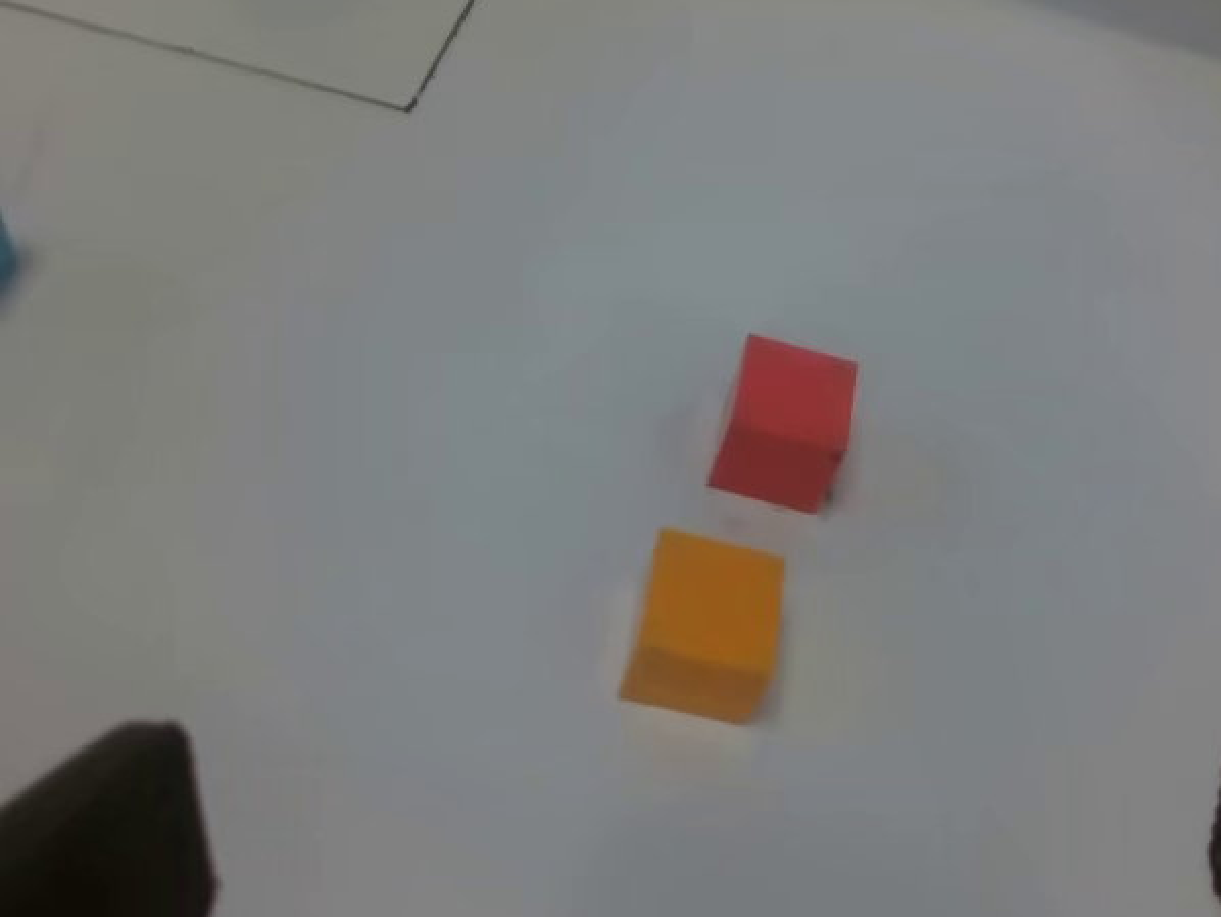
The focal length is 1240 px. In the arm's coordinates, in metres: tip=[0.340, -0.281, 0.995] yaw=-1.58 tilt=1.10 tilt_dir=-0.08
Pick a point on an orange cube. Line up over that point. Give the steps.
Orange cube: pixel (705, 623)
Where the gripper would land: below the image
Gap right in the image: about 0.046 m
Gap up in the image: about 0.136 m
Image right, in the arm's axes = (cos(yaw), sin(yaw)) = (cos(-1.58), sin(-1.58)) = (-0.009, -1.000)
Image up, in the arm's axes = (-sin(yaw), cos(yaw)) = (1.000, -0.009)
Move = gap right * image right + gap up * image up = 0.046 * (-0.009, -1.000) + 0.136 * (1.000, -0.009) = (0.136, -0.047) m
Goal = tip + move = (0.340, -0.281) + (0.136, -0.047) = (0.476, -0.328) m
Length of the move = sqrt(0.136^2 + (-0.047)^2) = 0.144 m
Already lined up (within 0.02 m)? 0.144 >= 0.02, so no
